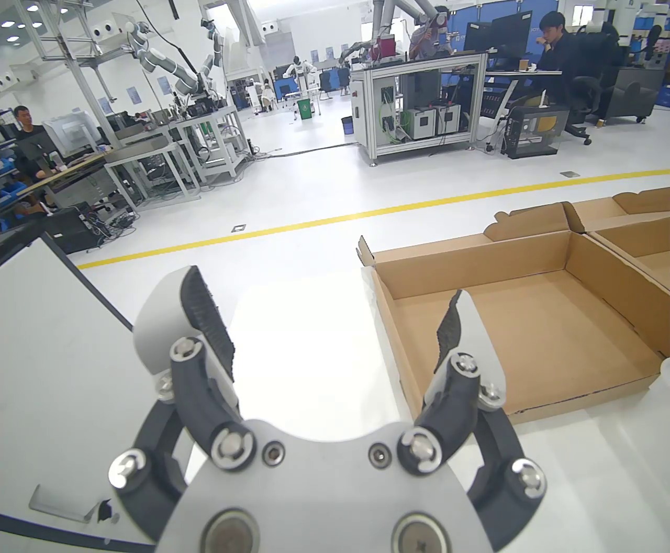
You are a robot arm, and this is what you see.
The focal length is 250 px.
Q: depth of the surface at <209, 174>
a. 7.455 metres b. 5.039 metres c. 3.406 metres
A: c
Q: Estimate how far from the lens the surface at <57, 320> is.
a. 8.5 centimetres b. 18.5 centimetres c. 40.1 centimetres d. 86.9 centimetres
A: c
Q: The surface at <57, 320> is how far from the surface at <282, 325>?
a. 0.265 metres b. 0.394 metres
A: b
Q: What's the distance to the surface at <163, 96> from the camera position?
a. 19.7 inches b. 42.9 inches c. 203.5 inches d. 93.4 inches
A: c
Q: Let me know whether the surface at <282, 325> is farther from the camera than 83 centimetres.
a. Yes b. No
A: b
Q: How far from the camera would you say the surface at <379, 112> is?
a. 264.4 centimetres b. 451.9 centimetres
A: a
